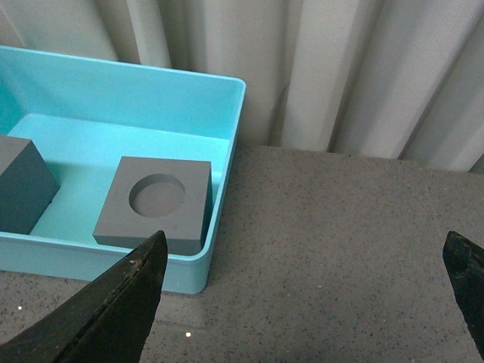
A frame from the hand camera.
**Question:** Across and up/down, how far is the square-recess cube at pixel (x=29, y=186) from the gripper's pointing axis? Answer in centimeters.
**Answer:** left by 26.0, down by 12.3

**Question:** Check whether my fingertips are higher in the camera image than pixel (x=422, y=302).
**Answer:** yes

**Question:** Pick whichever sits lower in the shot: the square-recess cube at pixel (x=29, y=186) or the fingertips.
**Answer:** the fingertips

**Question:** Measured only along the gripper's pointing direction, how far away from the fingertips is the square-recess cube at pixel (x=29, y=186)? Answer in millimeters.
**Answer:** 211

